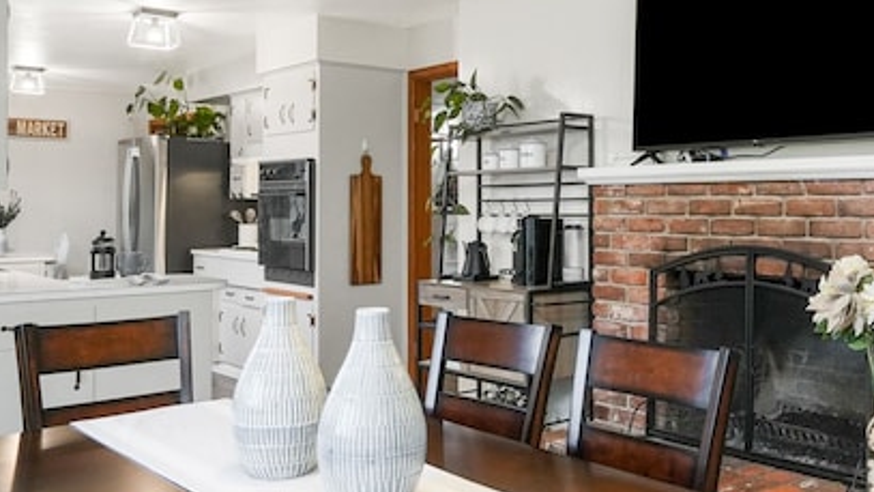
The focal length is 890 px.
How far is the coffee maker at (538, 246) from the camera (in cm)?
427.3
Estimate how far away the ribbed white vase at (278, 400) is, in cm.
157.1
